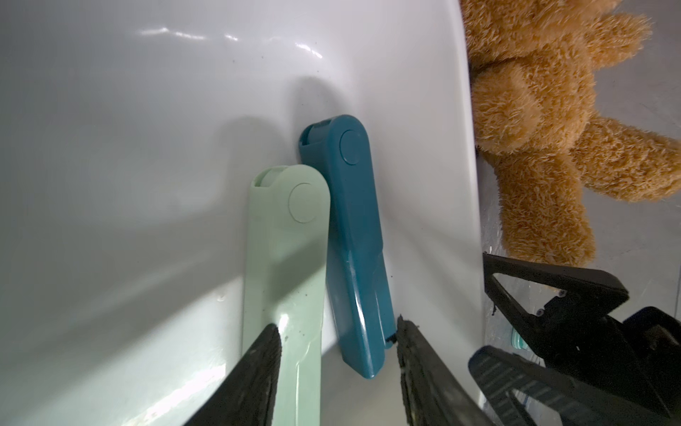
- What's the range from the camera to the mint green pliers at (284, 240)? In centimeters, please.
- The camera is 9 centimeters from the mint green pliers at (284, 240).
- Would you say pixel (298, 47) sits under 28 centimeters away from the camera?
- Yes
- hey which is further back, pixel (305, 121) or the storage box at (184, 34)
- The more distant is pixel (305, 121).
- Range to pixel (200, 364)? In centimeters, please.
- 10 centimeters or so.
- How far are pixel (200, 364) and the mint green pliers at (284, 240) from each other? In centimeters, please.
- About 6 centimeters apart.
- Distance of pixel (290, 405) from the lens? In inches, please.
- It's 4 inches away.
